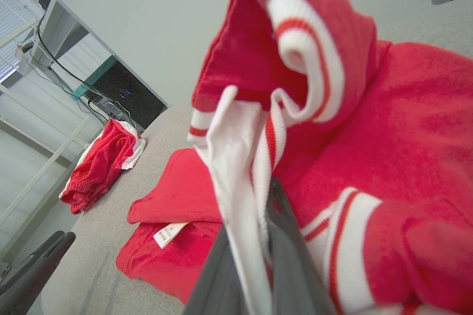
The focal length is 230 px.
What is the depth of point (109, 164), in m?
0.414
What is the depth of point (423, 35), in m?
0.235
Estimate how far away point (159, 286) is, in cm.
18.6
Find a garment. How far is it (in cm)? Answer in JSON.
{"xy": [110, 156], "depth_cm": 41.7}
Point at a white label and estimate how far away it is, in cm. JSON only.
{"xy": [165, 235], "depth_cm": 19.2}
